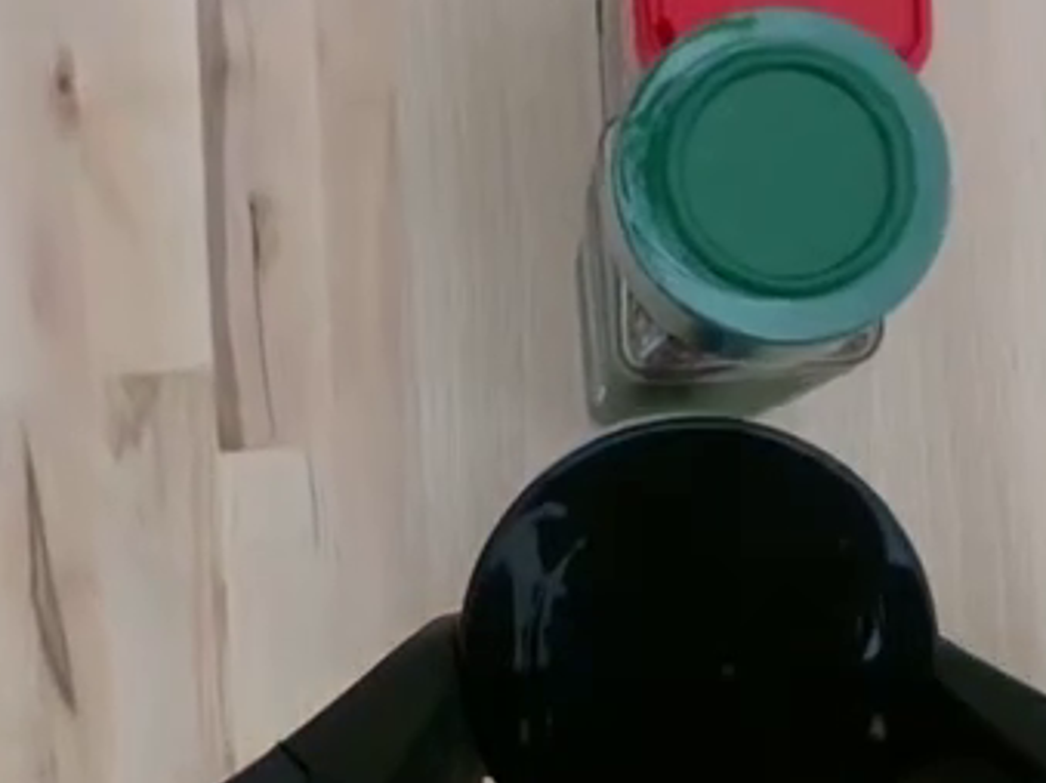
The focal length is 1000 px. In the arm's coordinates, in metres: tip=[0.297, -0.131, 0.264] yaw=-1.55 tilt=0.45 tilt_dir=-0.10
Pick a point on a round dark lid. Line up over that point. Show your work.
Round dark lid: pixel (695, 655)
Where the gripper would land: (692, 674)
Error right in the picture ≈ -0.003 m
Error up in the picture ≈ 0.004 m
Picture right, in the arm's axes = (cos(yaw), sin(yaw)) = (cos(-1.55), sin(-1.55)) = (0.021, -1.000)
Picture up, in the arm's axes = (-sin(yaw), cos(yaw)) = (1.000, 0.021)
Move = error right × picture right + error up × picture up = -0.003 × (0.021, -1.000) + 0.004 × (1.000, 0.021) = (0.004, 0.003) m
Goal = tip + move = (0.297, -0.131) + (0.004, 0.003) = (0.301, -0.128) m
Length of the move = √(0.004² + 0.003²) = 0.005 m
Already lined up (within 0.02 m)? 0.005 < 0.02, so yes
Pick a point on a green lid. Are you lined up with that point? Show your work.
Green lid: pixel (782, 168)
Where the gripper would land: (692, 674)
Error right in the picture ≈ 0.014 m
Error up in the picture ≈ 0.064 m
Picture right, in the arm's axes = (cos(yaw), sin(yaw)) = (cos(-1.55), sin(-1.55)) = (0.021, -1.000)
Picture up, in the arm's axes = (-sin(yaw), cos(yaw)) = (1.000, 0.021)
Move = error right × picture right + error up × picture up = 0.014 × (0.021, -1.000) + 0.064 × (1.000, 0.021) = (0.064, -0.013) m
Goal = tip + move = (0.297, -0.131) + (0.064, -0.013) = (0.361, -0.144) m
Length of the move = √(0.064² + (-0.013)²) = 0.065 m
Lined up (within 0.02 m)? 0.065 ≥ 0.02, so no
